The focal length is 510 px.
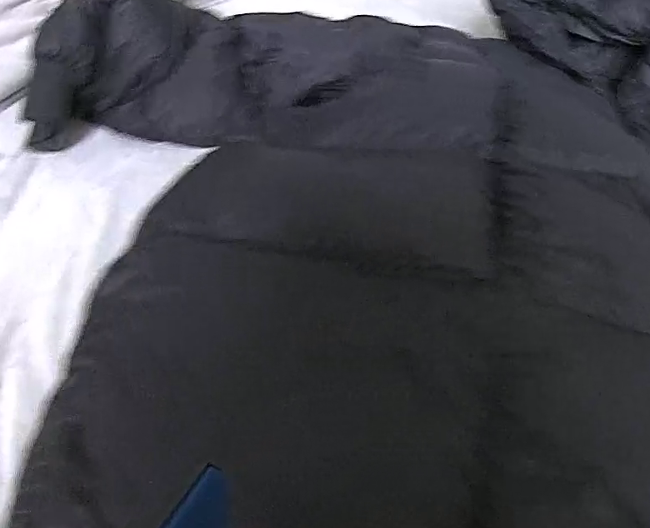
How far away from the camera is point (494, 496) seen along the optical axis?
0.158 m

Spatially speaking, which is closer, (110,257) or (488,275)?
(488,275)

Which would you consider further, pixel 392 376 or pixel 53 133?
pixel 53 133

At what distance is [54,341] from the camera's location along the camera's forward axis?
0.283 metres

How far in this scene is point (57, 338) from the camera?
0.935ft

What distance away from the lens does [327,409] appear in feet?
0.578

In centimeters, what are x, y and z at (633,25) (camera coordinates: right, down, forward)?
(34.9, -30.8, 49.2)

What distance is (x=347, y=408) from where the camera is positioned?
0.581 feet

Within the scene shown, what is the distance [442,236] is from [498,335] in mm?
57

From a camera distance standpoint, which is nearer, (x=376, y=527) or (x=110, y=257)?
(x=376, y=527)

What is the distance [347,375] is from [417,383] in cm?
2.6

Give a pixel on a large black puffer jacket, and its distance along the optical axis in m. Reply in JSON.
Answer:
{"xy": [445, 300], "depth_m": 0.211}

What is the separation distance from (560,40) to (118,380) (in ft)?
1.896

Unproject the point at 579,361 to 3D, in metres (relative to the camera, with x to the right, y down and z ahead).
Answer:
(0.104, 0.039, 0.190)

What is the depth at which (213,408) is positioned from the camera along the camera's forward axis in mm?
169

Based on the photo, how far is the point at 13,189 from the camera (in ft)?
1.242

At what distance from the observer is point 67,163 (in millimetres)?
414

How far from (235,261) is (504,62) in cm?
41.2
